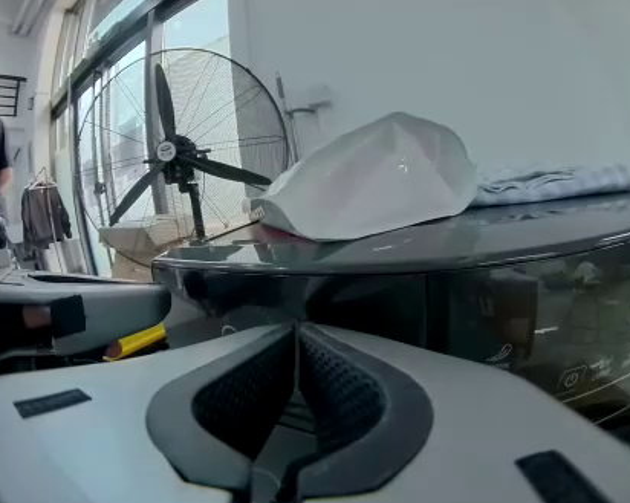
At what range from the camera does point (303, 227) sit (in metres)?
0.131

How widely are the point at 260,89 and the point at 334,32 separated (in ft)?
1.210

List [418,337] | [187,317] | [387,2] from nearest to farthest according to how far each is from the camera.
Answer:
[418,337] → [187,317] → [387,2]

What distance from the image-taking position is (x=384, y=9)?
0.543 m

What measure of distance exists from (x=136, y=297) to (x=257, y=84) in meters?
0.755

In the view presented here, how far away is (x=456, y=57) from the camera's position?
0.549 meters

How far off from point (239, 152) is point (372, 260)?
0.797 meters

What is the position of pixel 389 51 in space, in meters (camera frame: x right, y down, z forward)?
(0.270, -0.677, 0.599)

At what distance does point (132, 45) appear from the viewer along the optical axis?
3.610 ft

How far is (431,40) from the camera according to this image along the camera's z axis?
548 millimetres

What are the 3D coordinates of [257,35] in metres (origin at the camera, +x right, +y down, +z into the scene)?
(-0.229, -0.862, 0.672)

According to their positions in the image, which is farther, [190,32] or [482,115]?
[190,32]

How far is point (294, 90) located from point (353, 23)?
34.5cm

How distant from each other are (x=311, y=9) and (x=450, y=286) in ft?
3.474

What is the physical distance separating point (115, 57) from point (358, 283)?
2642mm

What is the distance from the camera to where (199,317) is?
5.56 inches

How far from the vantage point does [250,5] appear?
628 millimetres

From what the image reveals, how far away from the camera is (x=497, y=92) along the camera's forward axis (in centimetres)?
55.2

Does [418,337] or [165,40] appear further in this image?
[165,40]

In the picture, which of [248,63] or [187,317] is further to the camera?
[248,63]

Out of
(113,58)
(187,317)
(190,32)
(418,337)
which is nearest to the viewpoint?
(418,337)

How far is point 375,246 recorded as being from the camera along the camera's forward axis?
128mm

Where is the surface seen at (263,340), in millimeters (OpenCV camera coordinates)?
(-21, 37, 94)
